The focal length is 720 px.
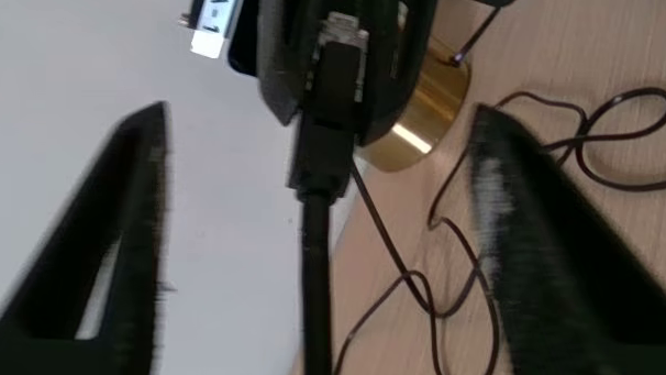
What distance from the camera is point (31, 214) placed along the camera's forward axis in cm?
49.8

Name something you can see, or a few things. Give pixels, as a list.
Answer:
- black ethernet cable (313, 322)

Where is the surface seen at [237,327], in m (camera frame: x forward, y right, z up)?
(0.557, -0.076, -0.109)

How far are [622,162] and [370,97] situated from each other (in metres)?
0.296

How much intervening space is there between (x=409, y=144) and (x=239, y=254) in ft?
0.526

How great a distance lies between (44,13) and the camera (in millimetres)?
518

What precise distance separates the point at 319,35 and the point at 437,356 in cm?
33.0

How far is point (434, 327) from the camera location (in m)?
0.459

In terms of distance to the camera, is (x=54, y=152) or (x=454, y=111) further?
(x=454, y=111)

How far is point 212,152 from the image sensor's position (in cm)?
56.6

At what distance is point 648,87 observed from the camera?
0.420 meters

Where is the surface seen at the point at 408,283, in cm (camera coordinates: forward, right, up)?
(49.9, 4.9, -6.5)

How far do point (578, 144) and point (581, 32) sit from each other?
3.87 inches

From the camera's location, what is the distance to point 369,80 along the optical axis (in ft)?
0.524

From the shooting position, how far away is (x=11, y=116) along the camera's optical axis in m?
0.499

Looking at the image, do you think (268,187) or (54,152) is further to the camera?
(268,187)

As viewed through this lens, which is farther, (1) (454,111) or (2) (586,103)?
(1) (454,111)

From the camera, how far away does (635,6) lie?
46.5 cm
